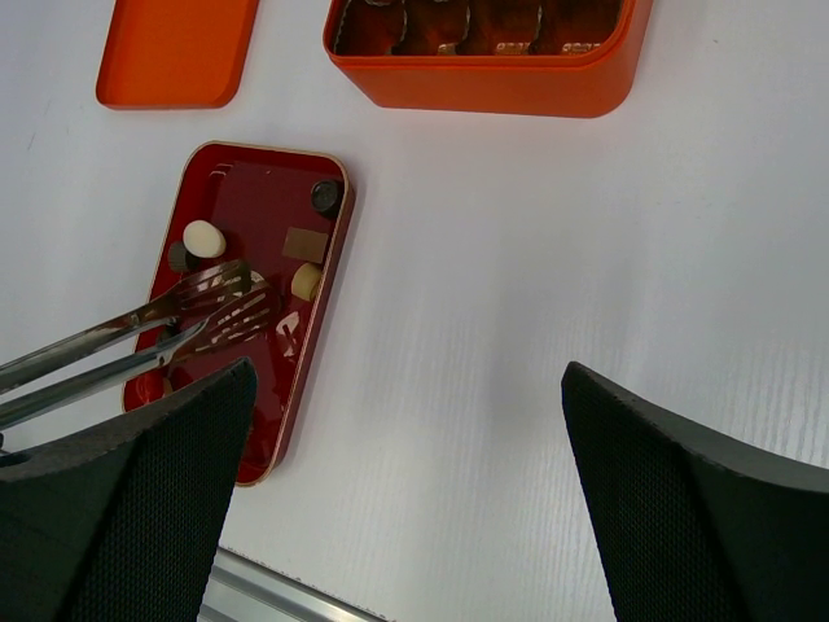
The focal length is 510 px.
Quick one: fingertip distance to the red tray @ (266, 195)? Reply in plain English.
Measured from the fingertips, the red tray @ (266, 195) is 294 mm away.
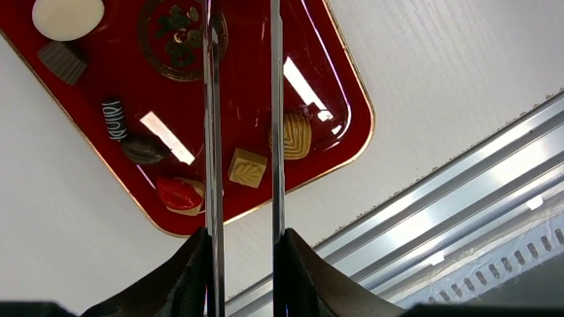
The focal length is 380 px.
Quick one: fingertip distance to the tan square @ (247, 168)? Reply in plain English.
Measured from the fingertips, the tan square @ (247, 168) is 116 mm away.
